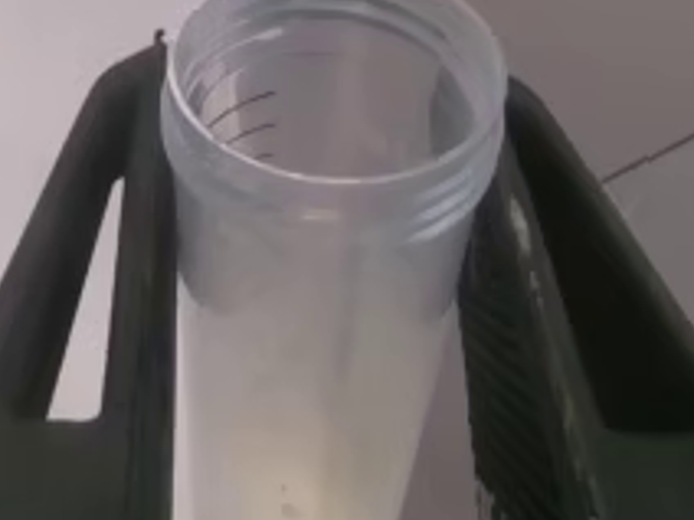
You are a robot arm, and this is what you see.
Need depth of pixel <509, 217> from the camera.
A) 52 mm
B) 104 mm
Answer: B
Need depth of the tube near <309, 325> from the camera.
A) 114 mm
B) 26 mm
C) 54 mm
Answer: A
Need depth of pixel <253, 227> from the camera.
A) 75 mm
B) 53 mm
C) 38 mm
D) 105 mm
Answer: D
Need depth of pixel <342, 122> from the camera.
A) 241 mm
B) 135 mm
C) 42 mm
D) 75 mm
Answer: B
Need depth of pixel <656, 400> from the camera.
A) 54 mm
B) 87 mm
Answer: B
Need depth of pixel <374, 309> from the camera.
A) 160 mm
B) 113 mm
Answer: B
